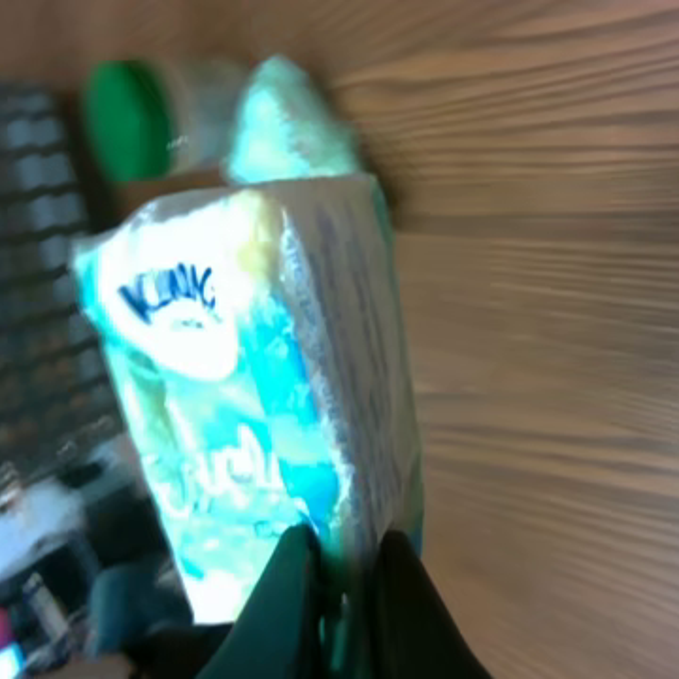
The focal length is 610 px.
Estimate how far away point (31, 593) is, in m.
2.693
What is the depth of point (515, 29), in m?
0.237
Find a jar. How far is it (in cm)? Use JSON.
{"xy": [163, 104], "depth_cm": 32.9}
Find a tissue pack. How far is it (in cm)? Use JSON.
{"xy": [242, 293], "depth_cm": 8.2}
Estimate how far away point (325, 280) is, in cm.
8.4
